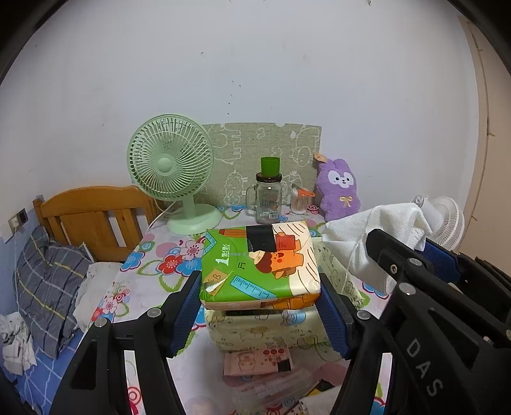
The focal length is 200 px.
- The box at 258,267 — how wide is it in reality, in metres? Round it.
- 0.07 metres or so.
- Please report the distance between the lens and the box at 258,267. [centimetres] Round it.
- That's 11 centimetres.
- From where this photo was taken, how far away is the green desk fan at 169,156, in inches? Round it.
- Its depth is about 15 inches.
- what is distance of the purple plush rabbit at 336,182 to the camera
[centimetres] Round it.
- The purple plush rabbit at 336,182 sits about 56 centimetres away.
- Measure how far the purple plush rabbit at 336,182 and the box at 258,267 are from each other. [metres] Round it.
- It comes to 0.53 metres.
